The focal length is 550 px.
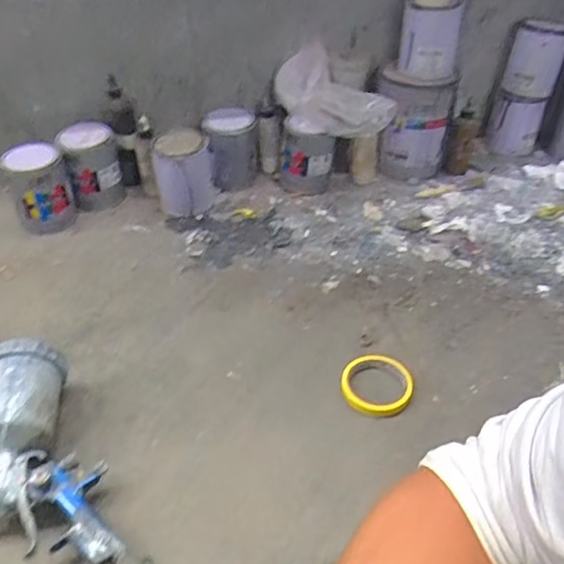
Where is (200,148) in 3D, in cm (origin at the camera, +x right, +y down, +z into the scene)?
(-14.7, -24.1, 100.0)

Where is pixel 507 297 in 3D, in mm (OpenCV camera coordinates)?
(359, 24, 879)

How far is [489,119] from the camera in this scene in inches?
46.63

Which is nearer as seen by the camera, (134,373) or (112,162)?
(134,373)

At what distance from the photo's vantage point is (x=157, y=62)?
1062mm

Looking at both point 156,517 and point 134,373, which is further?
point 134,373

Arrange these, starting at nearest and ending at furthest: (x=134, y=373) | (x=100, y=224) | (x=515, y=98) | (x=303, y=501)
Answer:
1. (x=303, y=501)
2. (x=134, y=373)
3. (x=100, y=224)
4. (x=515, y=98)

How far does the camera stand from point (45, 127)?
3.678ft

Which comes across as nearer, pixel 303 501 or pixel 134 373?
pixel 303 501

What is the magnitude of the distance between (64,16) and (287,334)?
0.674m

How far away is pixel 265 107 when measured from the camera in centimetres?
112.1

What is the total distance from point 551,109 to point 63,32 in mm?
984

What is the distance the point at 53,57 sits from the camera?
1016 mm

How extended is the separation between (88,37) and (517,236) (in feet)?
2.766

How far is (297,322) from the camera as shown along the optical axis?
857 mm

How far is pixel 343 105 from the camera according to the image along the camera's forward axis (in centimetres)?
102.7

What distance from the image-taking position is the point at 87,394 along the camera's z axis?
756 millimetres

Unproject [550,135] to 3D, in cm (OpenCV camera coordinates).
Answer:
(58.2, -31.7, 119.8)

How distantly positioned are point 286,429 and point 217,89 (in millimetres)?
717

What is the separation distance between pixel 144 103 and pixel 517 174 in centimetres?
79.2

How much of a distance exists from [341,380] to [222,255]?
33.8cm

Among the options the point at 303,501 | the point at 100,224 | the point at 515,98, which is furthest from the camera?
the point at 515,98

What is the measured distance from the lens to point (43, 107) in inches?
42.71
